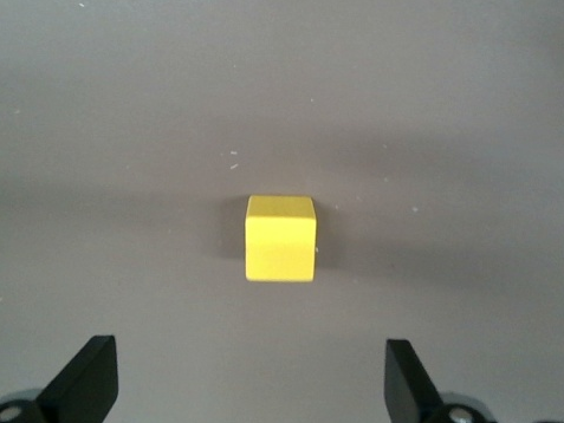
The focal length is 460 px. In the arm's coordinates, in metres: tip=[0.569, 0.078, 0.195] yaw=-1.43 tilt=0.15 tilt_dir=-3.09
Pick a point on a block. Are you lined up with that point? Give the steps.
Block: pixel (280, 239)
Spot straight below the gripper: (272, 189)
Gap right in the image ≈ 0.007 m
Gap up in the image ≈ -0.022 m
Image right, in the arm's axes = (cos(yaw), sin(yaw)) = (cos(-1.43), sin(-1.43)) = (0.140, -0.990)
Image up, in the arm's axes = (-sin(yaw), cos(yaw)) = (0.990, 0.140)
Move = gap right × image right + gap up × image up = 0.007 × (0.140, -0.990) + (-0.022) × (0.990, 0.140) = (-0.021, -0.010) m
New position = tip + move = (0.569, 0.078) + (-0.021, -0.010) = (0.548, 0.068) m
Length of the move = √((-0.021)² + (-0.010)²) = 0.023 m
Lined up (within 0.02 m)? 0.023 ≥ 0.02, so no
